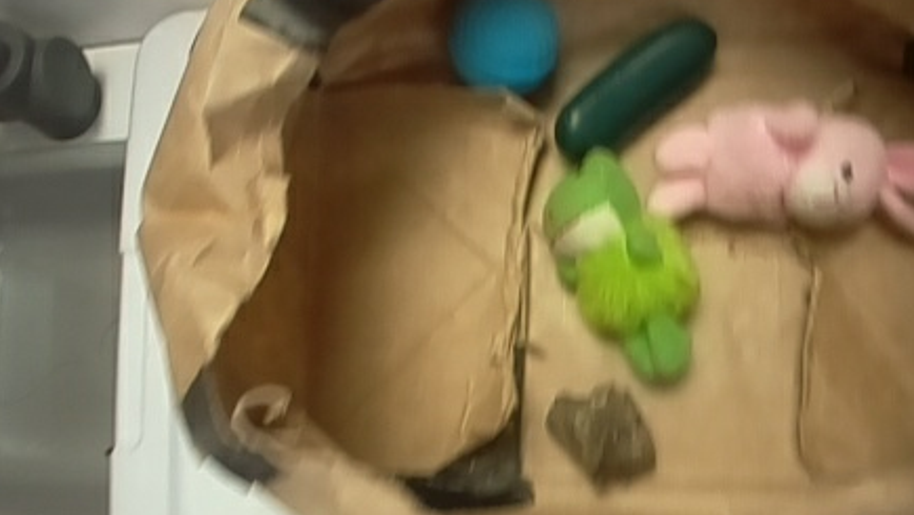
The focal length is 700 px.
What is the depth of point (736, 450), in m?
0.255
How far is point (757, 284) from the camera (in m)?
0.261
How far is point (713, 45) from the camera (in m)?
0.261
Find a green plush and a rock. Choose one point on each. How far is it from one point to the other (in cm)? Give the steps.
Green plush: pixel (622, 259), depth ≈ 22.9 cm
Rock: pixel (599, 427), depth ≈ 23.7 cm
Difference across the image ≈ 5.7 cm
Depth difference = 23.7 − 22.9 = 0.8 cm
Distance = √(difference across the image² + depth difference²) = √(5.7² + 0.8²) = 5.8 cm
